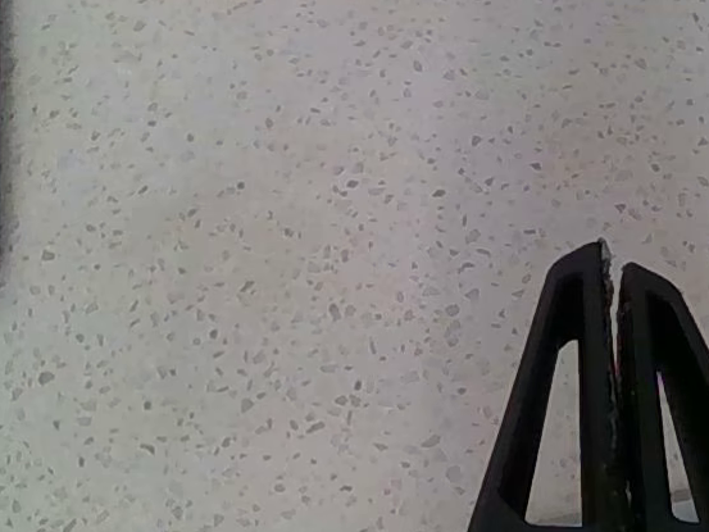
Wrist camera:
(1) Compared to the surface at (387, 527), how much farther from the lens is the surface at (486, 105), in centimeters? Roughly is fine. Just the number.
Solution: 6
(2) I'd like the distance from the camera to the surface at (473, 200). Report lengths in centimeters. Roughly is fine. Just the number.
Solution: 29
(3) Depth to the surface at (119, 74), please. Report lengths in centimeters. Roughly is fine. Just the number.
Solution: 35
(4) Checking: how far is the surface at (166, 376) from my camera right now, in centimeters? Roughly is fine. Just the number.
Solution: 29
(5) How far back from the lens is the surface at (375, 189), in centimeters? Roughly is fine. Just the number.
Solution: 30
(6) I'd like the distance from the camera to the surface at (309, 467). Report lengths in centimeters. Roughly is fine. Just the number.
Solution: 26
